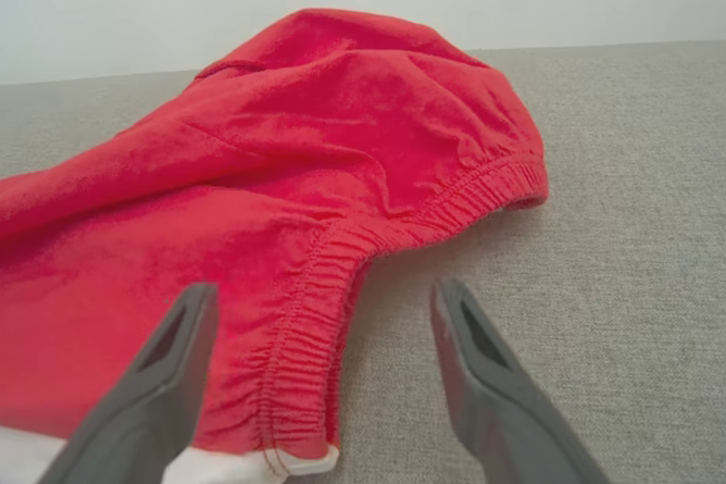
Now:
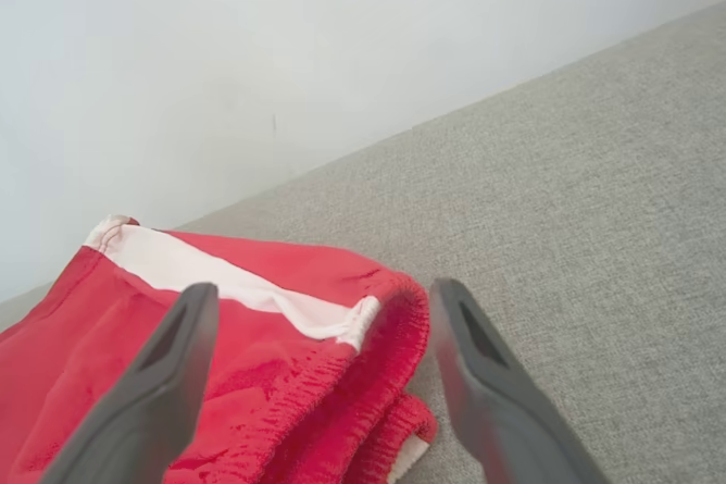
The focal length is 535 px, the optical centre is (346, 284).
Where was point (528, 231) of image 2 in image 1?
[603, 110]
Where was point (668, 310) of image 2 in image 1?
[703, 166]
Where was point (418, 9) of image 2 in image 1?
out of view
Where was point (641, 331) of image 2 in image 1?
[683, 172]
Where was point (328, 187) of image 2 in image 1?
hidden
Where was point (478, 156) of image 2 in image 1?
[560, 65]
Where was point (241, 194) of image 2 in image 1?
hidden
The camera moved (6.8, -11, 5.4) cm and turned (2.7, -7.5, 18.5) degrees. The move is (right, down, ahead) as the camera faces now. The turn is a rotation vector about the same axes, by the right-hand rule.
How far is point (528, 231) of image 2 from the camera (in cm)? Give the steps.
Same point in image 1: (603, 110)
Lens distortion: small
With the camera's turn undone = (603, 110) rotated by (-2.7, 7.5, -18.5) degrees = (618, 39)
Shift in y = 39 - 231 = -192 px
Pixels from centre = 39 - 284 = -245 px
Depth = (focal length × move down - pixels from centre × move ahead) / shift = (535 × (-11) - (-245) × 5.4) / (-192) = (-5885 - (-1323)) / (-192) = -4562 / (-192) = 23.8 cm
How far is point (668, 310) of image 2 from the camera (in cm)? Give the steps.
Same point in image 1: (703, 166)
Lens distortion: small
With the camera's turn undone = (703, 166) rotated by (-2.7, 7.5, -18.5) degrees = (747, 54)
Shift in y = 54 - 310 = -256 px
Pixels from centre = 54 - 284 = -230 px
Depth = (focal length × move down - pixels from centre × move ahead) / shift = (535 × (-11) - (-230) × 5.4) / (-256) = (-5885 - (-1242)) / (-256) = -4643 / (-256) = 18.1 cm
